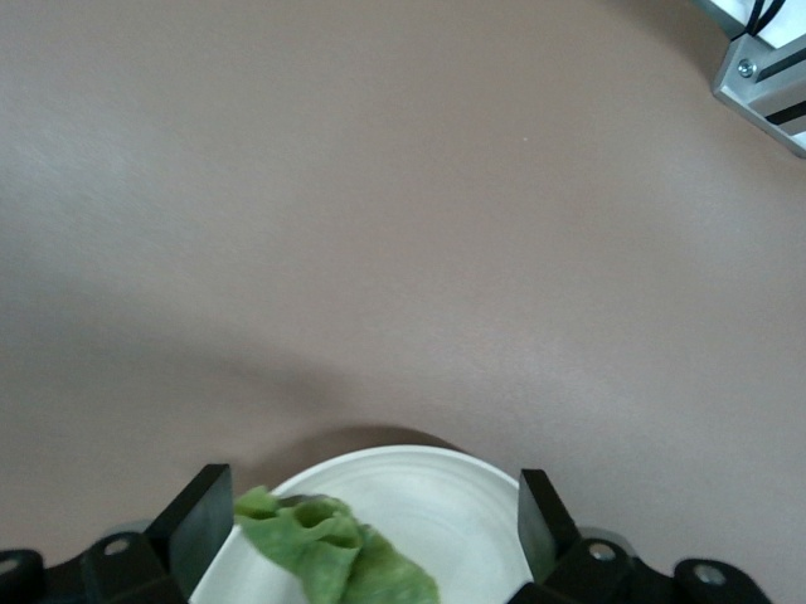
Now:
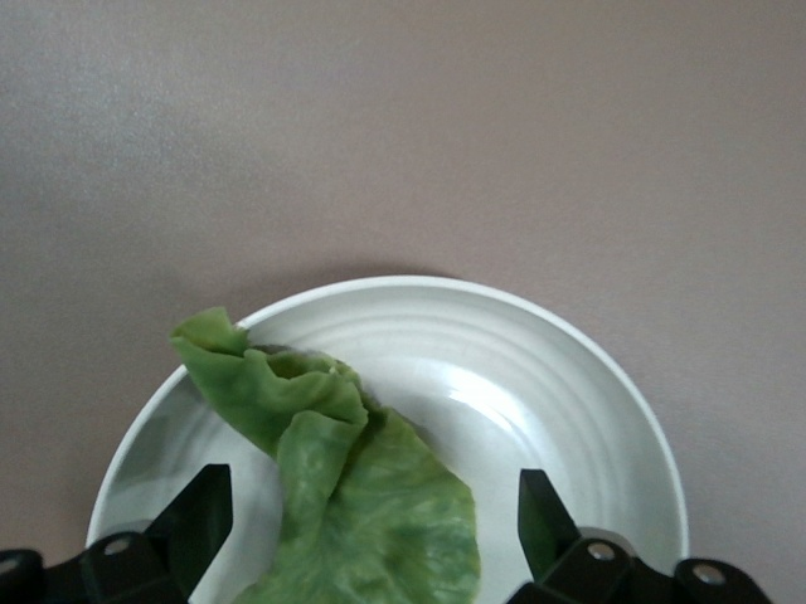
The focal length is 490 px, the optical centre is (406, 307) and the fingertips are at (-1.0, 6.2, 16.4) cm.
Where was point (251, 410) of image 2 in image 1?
[282, 548]
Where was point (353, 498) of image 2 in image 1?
[355, 598]
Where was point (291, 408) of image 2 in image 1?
[308, 541]
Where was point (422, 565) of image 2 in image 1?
out of view
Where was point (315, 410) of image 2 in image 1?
[325, 541]
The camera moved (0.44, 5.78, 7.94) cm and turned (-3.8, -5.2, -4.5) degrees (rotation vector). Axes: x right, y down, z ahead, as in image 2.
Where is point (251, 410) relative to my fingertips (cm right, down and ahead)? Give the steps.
Match in image 1: (282, 548)
Lens distortion: small
Corrected for the turn = (282, 548) rotated by (3.8, 5.2, 4.5) degrees = (315, 496)
Parallax in y = 496 - 410 = 86 px
Pixels from centre = 496 - 307 = 189 px
Depth = (focal length * move down - pixels from centre * move ahead) / parallax = (490 * 5.78 - 189 * 7.94) / 86 = (2832.2 - 1500.66) / 86 = 1331.54 / 86 = 15.5 cm
Right of the camera = (x - centre x) * depth / focal length = (251 - 406) * 15.5 / 490 = -4.9 cm
Down from the camera = (y - centre y) * depth / focal length = (410 - 307) * 15.5 / 490 = 3.3 cm
Offset = (right, down, depth) - fingertips = (-4.9, 3.3, 15.5) - (-1.0, 6.2, 16.4) = (-3.9, -2.9, -0.9) cm
Between the fingers? no
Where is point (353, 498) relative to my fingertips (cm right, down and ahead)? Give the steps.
Match in image 1: (355, 598)
Lens distortion: small
Corrected for the turn = (355, 598) rotated by (3.8, 5.2, 4.5) degrees = (380, 551)
Parallax in y = 551 - 498 = 53 px
Pixels from centre = 551 - 307 = 244 px
Depth = (focal length * move down - pixels from centre * move ahead) / parallax = (490 * 5.78 - 244 * 7.94) / 53 = (2832.2 - 1937.36) / 53 = 894.84 / 53 = 16.9 cm
Right of the camera = (x - centre x) * depth / focal length = (353 - 406) * 16.9 / 490 = -1.8 cm
Down from the camera = (y - centre y) * depth / focal length = (498 - 307) * 16.9 / 490 = 6.6 cm
Offset = (right, down, depth) - fingertips = (-1.8, 6.6, 16.9) - (-1.0, 6.2, 16.4) = (-0.8, 0.4, 0.5) cm
Between the fingers? yes
